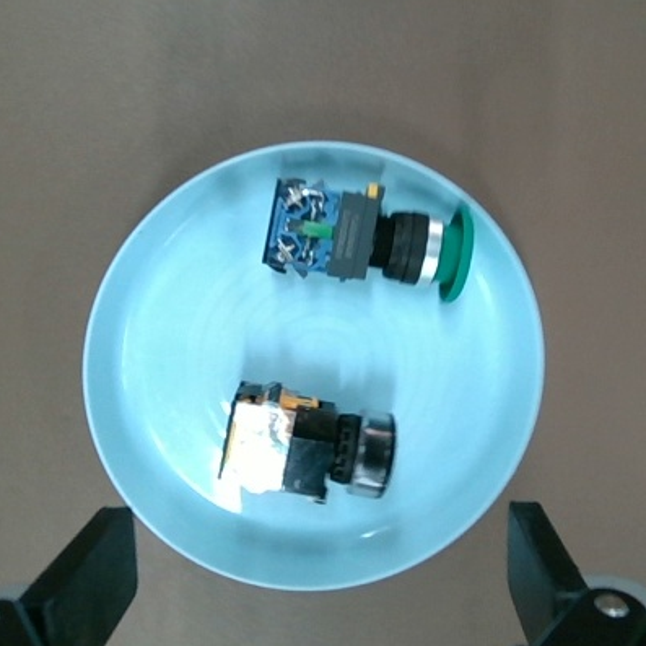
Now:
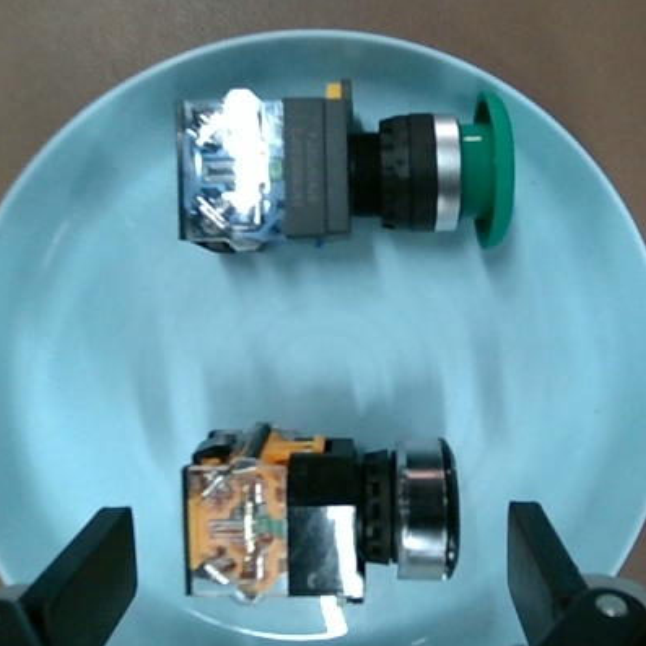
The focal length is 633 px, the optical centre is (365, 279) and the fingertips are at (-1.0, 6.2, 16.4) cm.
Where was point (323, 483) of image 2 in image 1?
[316, 426]
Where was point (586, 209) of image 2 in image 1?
[509, 288]
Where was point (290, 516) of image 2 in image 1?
[292, 442]
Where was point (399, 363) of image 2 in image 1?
[372, 360]
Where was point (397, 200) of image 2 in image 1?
[397, 265]
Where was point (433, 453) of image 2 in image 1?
[385, 421]
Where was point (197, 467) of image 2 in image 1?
[240, 403]
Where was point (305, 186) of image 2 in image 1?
[345, 246]
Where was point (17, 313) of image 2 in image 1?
[133, 281]
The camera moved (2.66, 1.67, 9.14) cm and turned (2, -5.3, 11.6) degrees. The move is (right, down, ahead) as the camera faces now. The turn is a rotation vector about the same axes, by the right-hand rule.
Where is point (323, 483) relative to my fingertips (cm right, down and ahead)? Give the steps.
In image 1: (316, 426)
Lens distortion: small
Corrected for the turn = (316, 426) rotated by (-2, 5.3, -11.6) degrees = (407, 450)
Shift in x = 407 − 323 = 84 px
Pixels from centre = 407 − 365 = 42 px
Depth = (focal length × move right − pixels from centre × move ahead) ÷ shift = (633 × 2.66 − 42 × 9.14) ÷ 84 = (1683.78 − 383.88) ÷ 84 = 1299.9 ÷ 84 = 15.5 cm
Right of the camera = (x − centre x) × depth ÷ focal length = (323 − 365) × 15.5 ÷ 633 = -1.0 cm
Down from the camera = (y − centre y) × depth ÷ focal length = (483 − 279) × 15.5 ÷ 633 = 5.0 cm
From the fingertips = (right, down, depth) − fingertips = (-1.0, 5.0, 15.5) − (-1.0, 6.2, 16.4) = (0.0, -1.2, -0.9) cm
Would the fingertips close on that exact spot? maybe
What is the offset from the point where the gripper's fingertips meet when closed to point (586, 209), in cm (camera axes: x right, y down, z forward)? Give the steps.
In image 1: (509, 288)
Lens distortion: small
Corrected for the turn = (509, 288) rotated by (-2, 5.3, -11.6) degrees = (573, 275)
Shift in y = 275 − 209 = 66 px
Pixels from centre = 275 − 279 = -4 px
Depth = (focal length × move down − pixels from centre × move ahead) ÷ shift = (633 × 1.67 − (-4) × 9.14) ÷ 66 = (1057.11 − (-36.56)) ÷ 66 = 1093.67 ÷ 66 = 16.6 cm
Right of the camera = (x − centre x) × depth ÷ focal length = (586 − 365) × 16.6 ÷ 633 = 5.8 cm
Down from the camera = (y − centre y) × depth ÷ focal length = (209 − 279) × 16.6 ÷ 633 = -1.8 cm
From the fingertips = (right, down, depth) − fingertips = (5.8, -1.8, 16.6) − (-1.0, 6.2, 16.4) = (6.8, -8.0, 0.2) cm
Would the fingertips close on that exact spot? no
